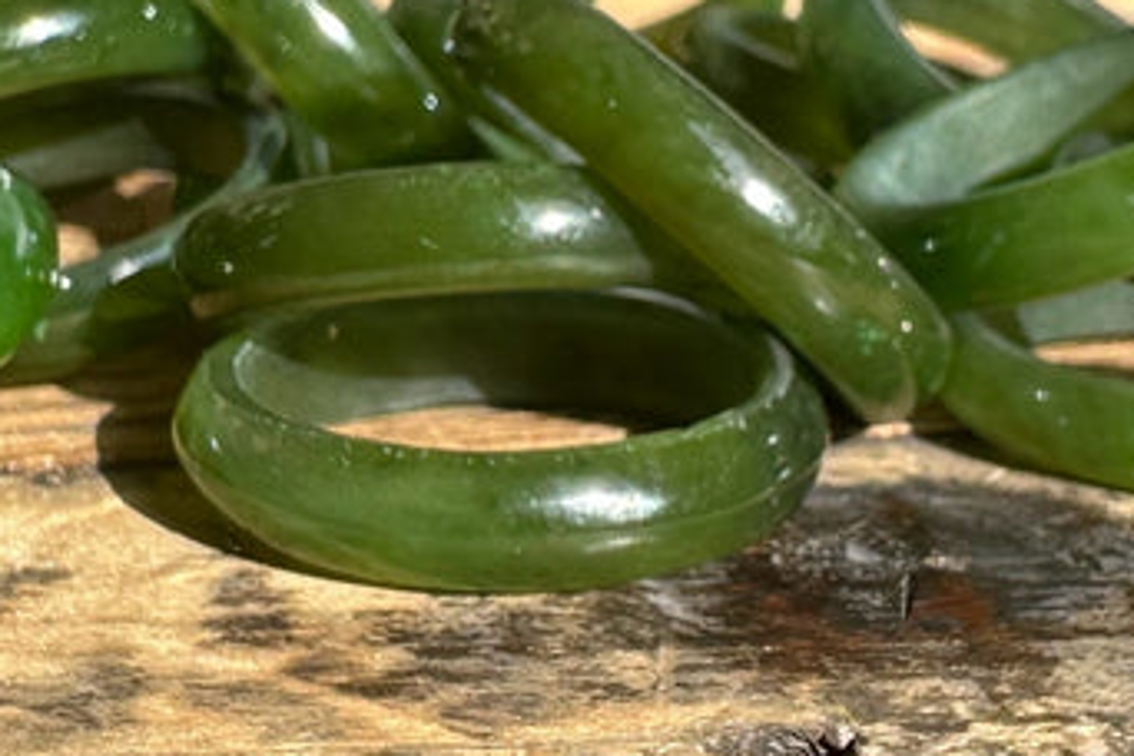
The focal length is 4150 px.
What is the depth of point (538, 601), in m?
0.133
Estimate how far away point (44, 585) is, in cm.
13.3
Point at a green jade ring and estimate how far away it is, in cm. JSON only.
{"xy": [499, 492], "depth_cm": 13.0}
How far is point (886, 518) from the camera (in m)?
0.140
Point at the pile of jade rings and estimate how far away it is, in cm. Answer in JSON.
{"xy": [591, 240], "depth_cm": 13.7}
